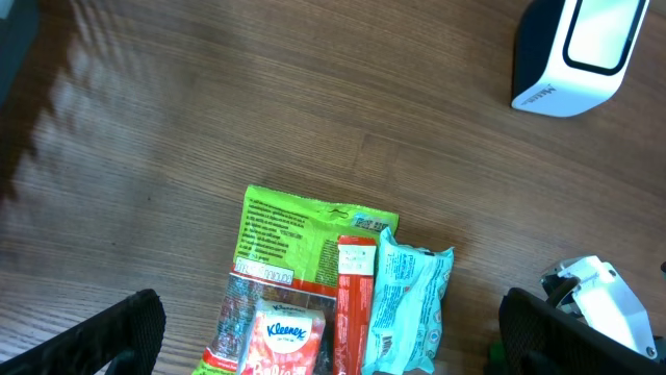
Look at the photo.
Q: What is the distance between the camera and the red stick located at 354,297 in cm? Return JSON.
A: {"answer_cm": 28.1}
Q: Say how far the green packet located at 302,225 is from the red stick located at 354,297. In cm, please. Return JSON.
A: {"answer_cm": 7.4}
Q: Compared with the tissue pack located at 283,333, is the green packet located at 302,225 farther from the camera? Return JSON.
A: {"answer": true}
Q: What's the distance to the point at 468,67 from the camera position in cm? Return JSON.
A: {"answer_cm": 36.4}
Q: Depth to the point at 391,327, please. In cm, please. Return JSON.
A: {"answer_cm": 29.1}
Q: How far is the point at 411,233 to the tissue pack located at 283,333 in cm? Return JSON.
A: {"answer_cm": 15.6}
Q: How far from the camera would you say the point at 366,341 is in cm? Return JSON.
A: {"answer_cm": 28.3}
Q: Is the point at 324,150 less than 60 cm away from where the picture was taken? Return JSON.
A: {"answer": true}
